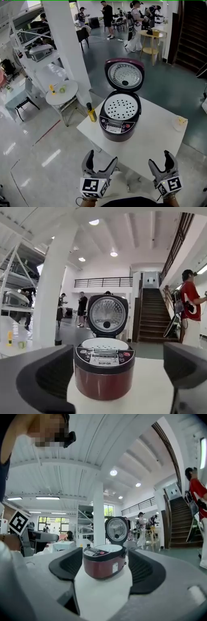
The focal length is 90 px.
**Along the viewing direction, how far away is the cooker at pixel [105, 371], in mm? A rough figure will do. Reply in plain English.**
Estimated at 242 mm.

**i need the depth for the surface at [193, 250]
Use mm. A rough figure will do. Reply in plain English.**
About 1176 mm.

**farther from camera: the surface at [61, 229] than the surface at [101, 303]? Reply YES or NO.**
YES

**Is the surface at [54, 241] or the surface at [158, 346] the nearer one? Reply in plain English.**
The surface at [54, 241] is in front.

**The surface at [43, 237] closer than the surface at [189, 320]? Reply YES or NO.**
NO

